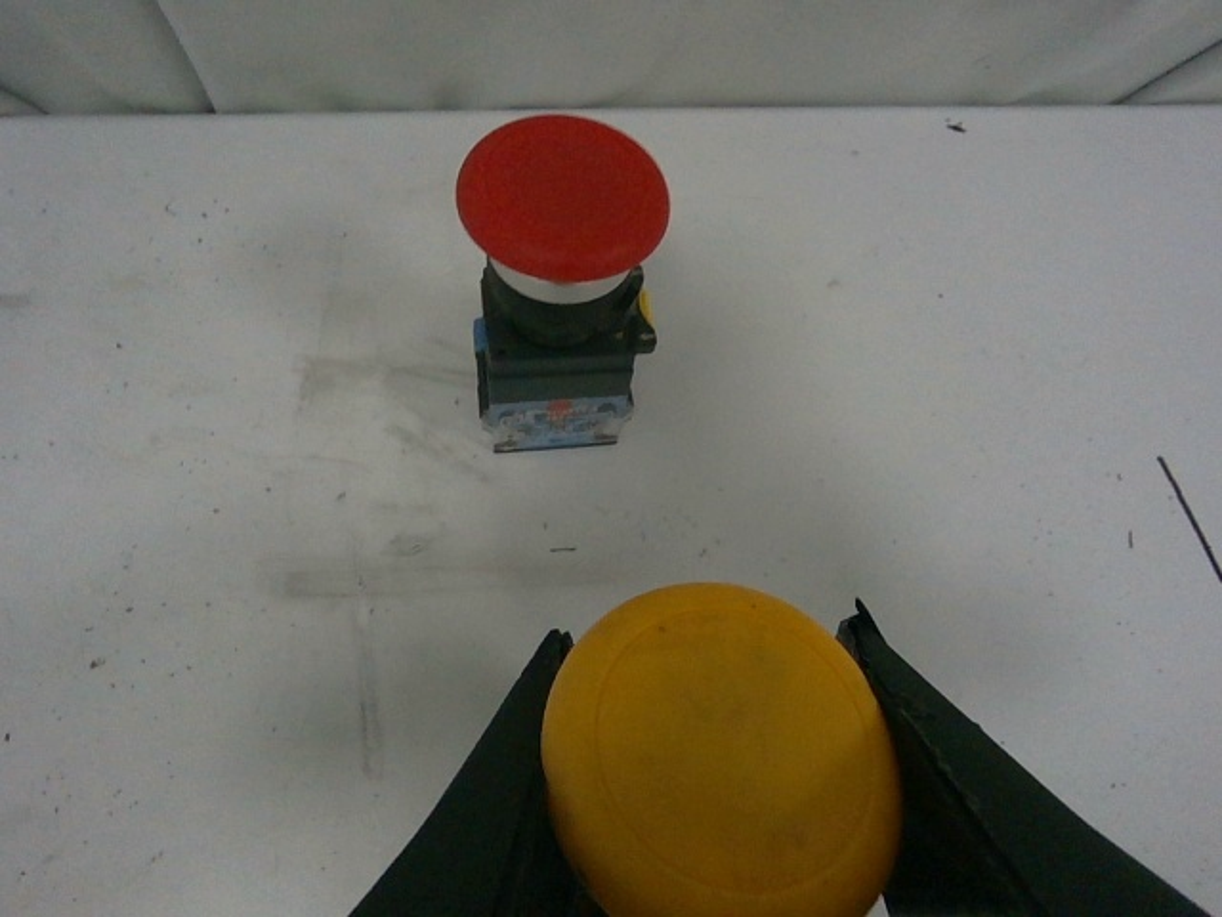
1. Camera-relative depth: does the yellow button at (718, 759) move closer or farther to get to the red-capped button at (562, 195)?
Farther
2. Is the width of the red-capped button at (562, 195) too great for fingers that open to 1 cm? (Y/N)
Y
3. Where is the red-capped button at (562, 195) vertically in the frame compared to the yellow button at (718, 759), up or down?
Up
